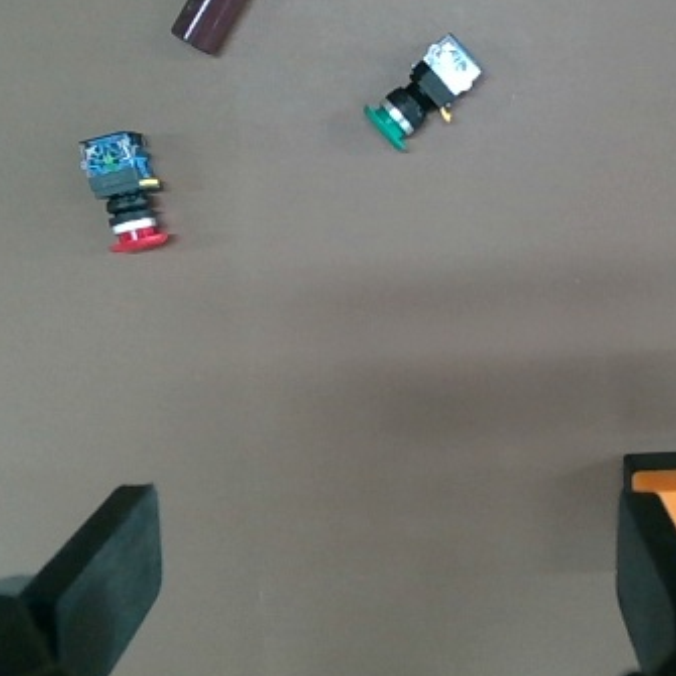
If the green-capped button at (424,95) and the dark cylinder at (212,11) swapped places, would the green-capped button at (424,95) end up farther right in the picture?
no
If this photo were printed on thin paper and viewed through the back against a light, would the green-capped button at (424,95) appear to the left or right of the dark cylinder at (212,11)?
left
